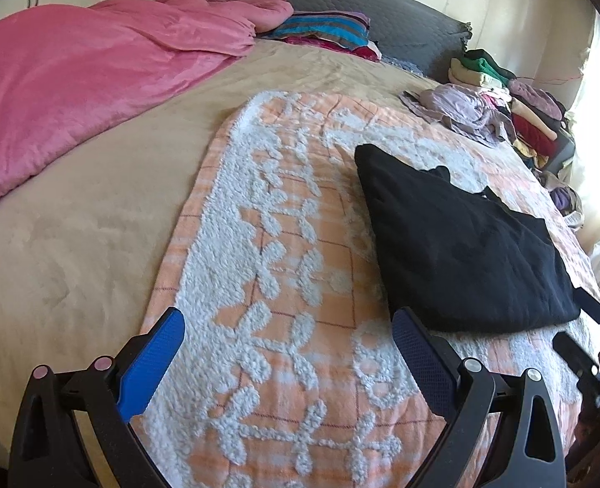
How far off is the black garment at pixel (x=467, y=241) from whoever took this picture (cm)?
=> Its depth is about 23.8 centimeters.
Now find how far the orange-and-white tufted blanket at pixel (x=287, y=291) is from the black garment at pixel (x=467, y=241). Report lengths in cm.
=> I'd say 20.1 centimeters.
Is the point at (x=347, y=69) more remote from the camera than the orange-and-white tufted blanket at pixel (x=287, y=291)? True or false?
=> True
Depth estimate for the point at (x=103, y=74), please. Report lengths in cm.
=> Close to 25.5 centimeters.
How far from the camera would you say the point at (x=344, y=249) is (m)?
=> It's about 0.231 meters away.
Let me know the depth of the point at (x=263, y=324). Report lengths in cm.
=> Looks like 17.4 centimeters.
